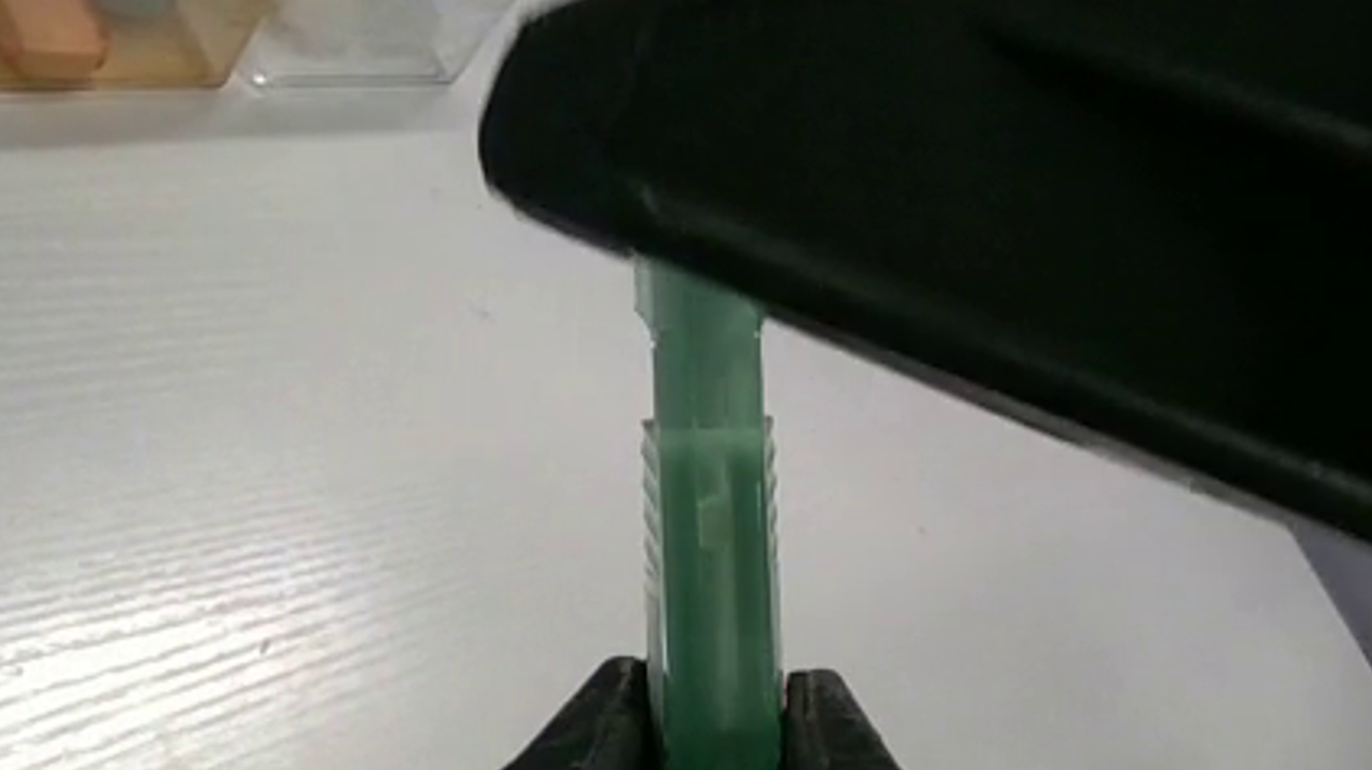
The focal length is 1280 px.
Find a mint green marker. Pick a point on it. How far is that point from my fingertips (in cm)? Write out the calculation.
Where the fingertips would meet: pixel (723, 689), depth ≈ 14.9 cm
Mint green marker: pixel (716, 687), depth ≈ 11.9 cm
Ahead = object depth - fingertip depth = 11.9 - 14.9 = -3.0 cm
Right of the fingertips ≈ 0.1 cm
Down from the fingertips ≈ -0.4 cm
Straight-line distance = √(ahead² + right² + down²) = √((-3.0)² + 0.1² + (-0.4)²) = 3.0 cm
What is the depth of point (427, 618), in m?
0.317
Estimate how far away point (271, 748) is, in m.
0.278
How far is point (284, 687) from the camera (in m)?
0.285
